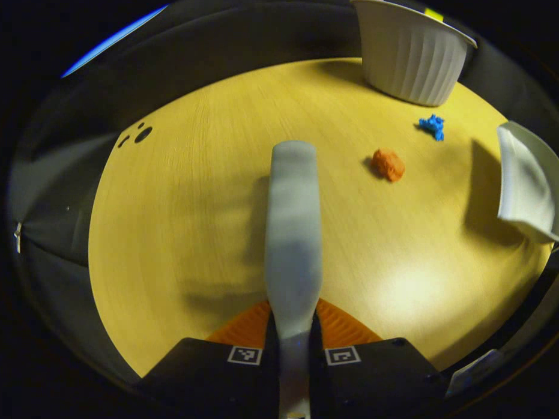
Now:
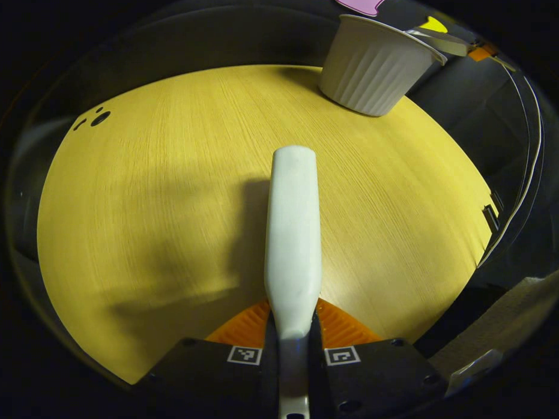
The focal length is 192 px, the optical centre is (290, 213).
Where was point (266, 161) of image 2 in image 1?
hidden
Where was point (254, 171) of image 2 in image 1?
hidden
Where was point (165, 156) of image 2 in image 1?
[204, 166]
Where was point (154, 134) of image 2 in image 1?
[194, 146]
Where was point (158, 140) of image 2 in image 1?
[198, 152]
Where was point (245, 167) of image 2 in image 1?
hidden
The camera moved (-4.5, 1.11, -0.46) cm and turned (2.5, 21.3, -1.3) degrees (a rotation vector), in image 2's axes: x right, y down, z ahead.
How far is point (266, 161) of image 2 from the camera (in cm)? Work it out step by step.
Same point in image 1: hidden, so can't triangulate
Depth ≈ 22.1 cm
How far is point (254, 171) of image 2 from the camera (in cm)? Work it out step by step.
Same point in image 1: hidden, so can't triangulate
Depth ≈ 21.1 cm
